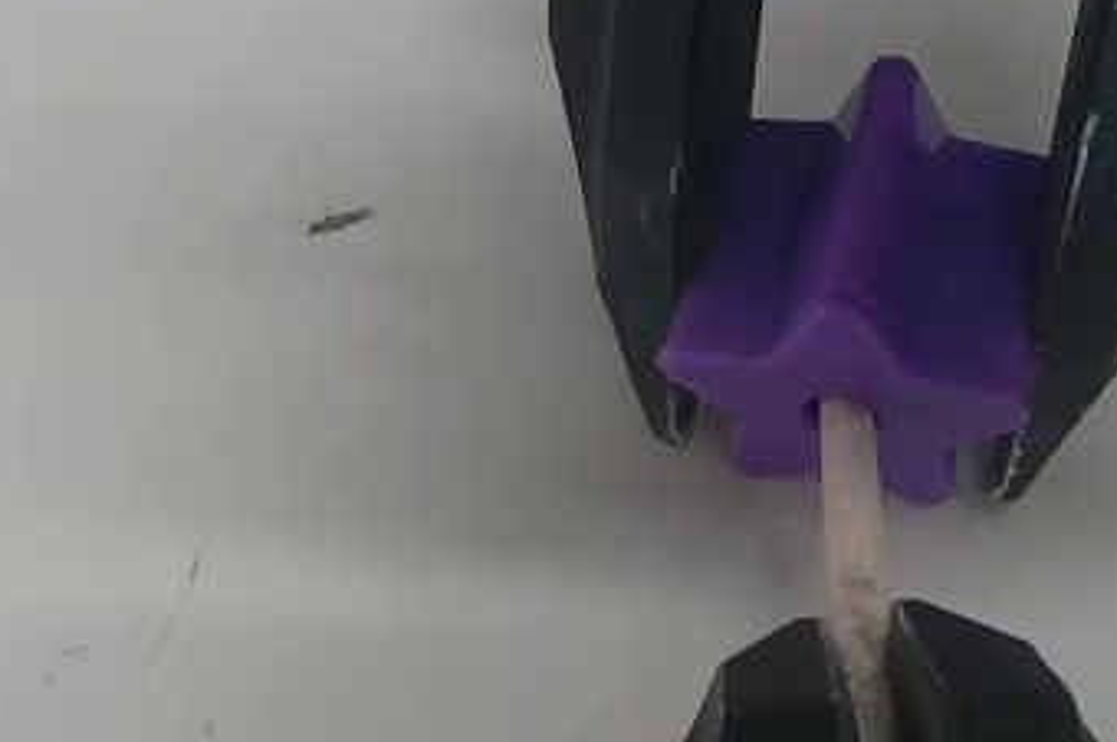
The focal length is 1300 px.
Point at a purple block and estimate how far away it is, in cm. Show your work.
Location: (872, 277)
Endpoints: (711, 245), (1031, 301)
Size in pixels = sqrt((1031 - 711)^2 + (301 - 245)^2) = 325 px
Actual size: about 2.9 cm
Distance from the camera = focal length * actual size / size in pixels = 1300 * 2.9 / 325 = 11.6 cm
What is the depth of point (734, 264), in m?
0.12
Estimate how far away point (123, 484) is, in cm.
13.4
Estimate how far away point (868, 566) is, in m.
0.10
